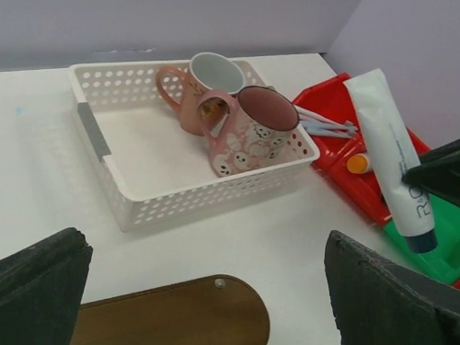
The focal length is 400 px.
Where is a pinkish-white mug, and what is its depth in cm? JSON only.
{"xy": [258, 126], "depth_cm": 48.7}
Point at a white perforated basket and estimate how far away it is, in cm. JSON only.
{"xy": [134, 154], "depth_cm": 54.5}
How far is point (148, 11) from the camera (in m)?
0.618
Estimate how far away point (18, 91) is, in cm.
54.0
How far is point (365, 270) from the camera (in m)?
0.106
